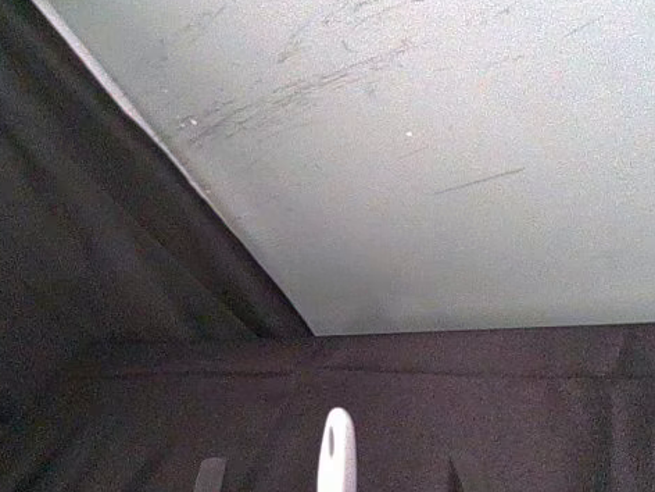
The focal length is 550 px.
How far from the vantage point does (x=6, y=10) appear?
2.599ft

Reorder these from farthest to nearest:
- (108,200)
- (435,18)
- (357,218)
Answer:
(108,200), (357,218), (435,18)

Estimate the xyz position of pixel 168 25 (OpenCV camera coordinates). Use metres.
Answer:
(-0.219, -0.302, 0.752)

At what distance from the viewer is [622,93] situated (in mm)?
564

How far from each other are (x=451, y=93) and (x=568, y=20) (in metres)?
0.140

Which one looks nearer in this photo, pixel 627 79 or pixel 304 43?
pixel 627 79

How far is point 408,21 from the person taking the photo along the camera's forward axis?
0.607 metres

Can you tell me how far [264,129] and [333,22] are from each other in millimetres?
208

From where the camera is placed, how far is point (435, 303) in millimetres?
900

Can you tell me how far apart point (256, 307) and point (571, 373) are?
756mm

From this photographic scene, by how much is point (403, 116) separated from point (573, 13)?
21.7 centimetres

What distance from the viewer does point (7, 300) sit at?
2.799 feet

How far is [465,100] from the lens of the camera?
2.100 ft

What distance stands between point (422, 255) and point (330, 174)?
18.5 centimetres

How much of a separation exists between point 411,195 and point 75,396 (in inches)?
22.12

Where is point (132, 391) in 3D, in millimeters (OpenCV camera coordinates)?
(-245, 182, 667)

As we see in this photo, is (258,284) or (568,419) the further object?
(258,284)

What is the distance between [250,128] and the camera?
81.6cm

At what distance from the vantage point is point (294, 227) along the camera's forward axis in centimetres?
92.5

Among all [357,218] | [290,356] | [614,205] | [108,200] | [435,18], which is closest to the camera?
[290,356]

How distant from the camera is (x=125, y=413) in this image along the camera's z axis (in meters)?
0.631

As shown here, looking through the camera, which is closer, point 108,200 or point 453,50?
point 453,50

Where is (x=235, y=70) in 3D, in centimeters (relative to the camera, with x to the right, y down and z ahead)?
(-12.7, -24.0, 75.4)
